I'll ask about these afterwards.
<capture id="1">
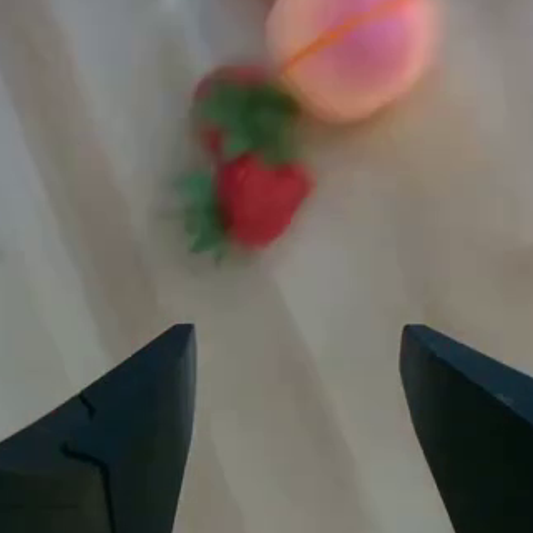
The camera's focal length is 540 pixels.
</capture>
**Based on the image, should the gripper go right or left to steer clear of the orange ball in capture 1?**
left

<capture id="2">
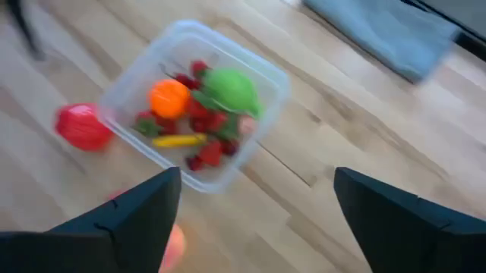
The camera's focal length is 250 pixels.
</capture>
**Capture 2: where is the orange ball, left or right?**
left

